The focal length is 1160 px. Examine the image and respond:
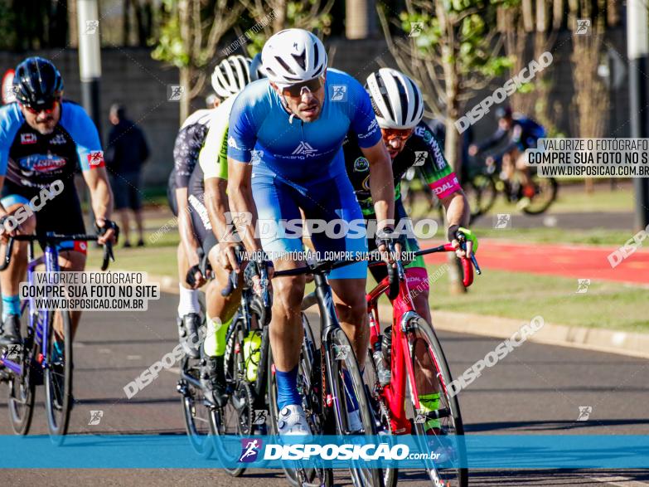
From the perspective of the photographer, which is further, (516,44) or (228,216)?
(516,44)

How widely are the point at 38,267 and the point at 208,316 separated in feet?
4.85

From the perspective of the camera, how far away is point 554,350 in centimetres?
973

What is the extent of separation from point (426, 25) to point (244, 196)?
8.37 m

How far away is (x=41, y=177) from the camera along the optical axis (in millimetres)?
7330

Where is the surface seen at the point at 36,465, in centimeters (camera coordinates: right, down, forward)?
(-158, 122, 640)

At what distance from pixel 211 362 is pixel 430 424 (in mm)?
1760

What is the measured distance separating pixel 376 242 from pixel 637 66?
474 inches

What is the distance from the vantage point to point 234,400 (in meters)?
6.21

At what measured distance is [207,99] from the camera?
728 cm

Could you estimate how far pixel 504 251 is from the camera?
1611 cm

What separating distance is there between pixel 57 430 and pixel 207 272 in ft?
4.83

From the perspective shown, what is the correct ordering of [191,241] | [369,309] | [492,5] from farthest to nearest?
[492,5]
[191,241]
[369,309]

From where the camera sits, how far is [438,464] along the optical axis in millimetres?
5030

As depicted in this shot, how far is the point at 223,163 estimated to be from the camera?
594 centimetres

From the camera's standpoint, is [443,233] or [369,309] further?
[443,233]

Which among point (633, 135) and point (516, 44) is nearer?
point (633, 135)

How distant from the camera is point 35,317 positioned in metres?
7.23

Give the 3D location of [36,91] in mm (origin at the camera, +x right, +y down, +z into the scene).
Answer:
(-1697, -895, 6880)

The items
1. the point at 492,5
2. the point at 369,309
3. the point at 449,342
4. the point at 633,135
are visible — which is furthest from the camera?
the point at 633,135

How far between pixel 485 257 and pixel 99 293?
300 inches

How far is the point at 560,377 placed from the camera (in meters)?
8.57

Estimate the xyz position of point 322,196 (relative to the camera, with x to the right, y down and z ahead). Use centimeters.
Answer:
(-1, -23, 559)
